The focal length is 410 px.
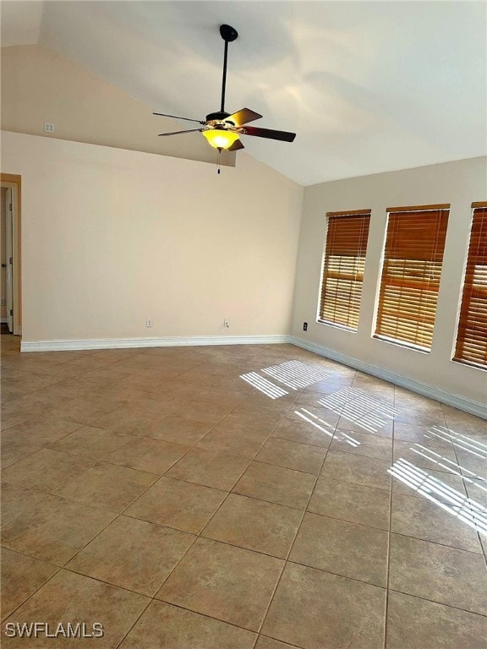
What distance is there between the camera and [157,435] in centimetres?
325

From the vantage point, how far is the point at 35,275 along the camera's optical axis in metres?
5.18

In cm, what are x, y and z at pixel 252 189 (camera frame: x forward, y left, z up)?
(621, -13, 205)

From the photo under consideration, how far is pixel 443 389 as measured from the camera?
4391mm

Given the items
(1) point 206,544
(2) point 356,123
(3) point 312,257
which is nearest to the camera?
(1) point 206,544

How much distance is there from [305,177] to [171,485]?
4958 mm

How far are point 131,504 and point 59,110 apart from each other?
16.1 ft

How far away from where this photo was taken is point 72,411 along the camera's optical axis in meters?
3.59

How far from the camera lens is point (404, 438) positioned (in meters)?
3.51

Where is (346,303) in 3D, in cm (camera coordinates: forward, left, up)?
(575, -144, 29)

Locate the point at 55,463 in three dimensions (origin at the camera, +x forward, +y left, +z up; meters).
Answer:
(2.76, 1.27, -0.94)

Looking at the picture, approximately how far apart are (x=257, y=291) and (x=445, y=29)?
13.9 ft

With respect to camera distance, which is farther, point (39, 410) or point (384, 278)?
point (384, 278)

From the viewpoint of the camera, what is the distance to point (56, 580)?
1.81m

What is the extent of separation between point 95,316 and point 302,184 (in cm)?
371

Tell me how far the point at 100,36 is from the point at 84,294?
9.64 ft

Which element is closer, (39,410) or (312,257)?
(39,410)

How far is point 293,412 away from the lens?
12.8ft

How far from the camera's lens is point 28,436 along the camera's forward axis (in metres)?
3.10

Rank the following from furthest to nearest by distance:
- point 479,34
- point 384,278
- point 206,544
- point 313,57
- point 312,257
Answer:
point 312,257, point 384,278, point 313,57, point 479,34, point 206,544

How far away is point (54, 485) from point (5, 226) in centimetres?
495

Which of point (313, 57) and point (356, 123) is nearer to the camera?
point (313, 57)

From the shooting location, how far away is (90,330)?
5.61m
